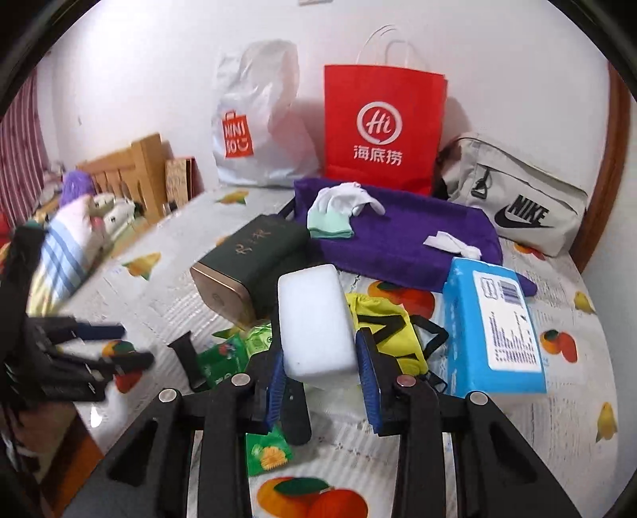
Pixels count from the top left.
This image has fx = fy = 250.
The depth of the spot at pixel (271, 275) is 24 centimetres.
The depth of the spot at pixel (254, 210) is 44 centimetres.
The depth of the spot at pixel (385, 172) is 44 centimetres.
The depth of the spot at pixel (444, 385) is 19 centimetres.
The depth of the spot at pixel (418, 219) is 41 centimetres.
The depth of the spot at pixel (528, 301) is 27 centimetres.
